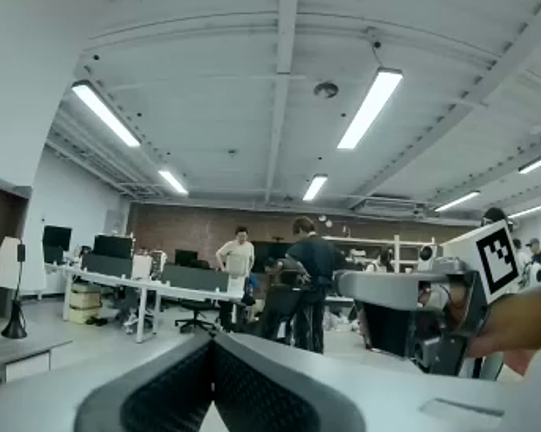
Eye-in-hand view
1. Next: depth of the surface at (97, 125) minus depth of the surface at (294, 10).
1.37m
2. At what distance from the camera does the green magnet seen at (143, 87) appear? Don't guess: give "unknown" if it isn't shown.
unknown
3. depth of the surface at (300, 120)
2.95m
